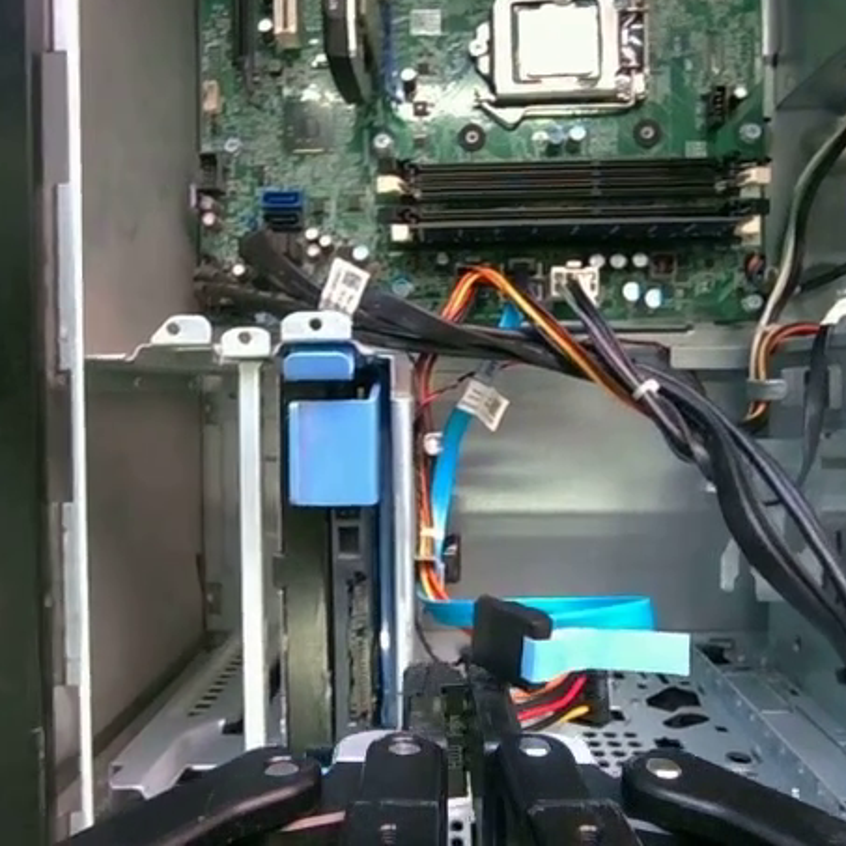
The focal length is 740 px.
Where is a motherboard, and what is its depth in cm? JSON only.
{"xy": [421, 112], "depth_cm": 32.0}
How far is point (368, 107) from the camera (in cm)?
32.1
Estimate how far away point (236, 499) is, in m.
0.341
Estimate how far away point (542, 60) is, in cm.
31.4
